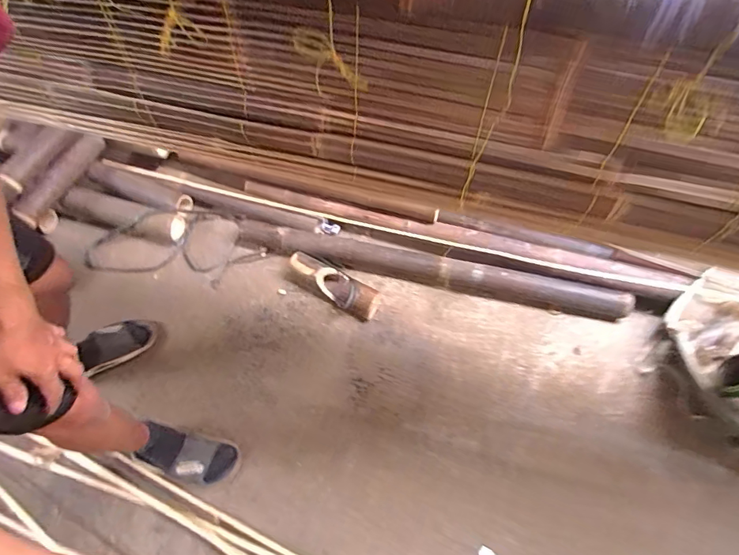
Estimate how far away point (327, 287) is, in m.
1.24
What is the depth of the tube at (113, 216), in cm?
138.0
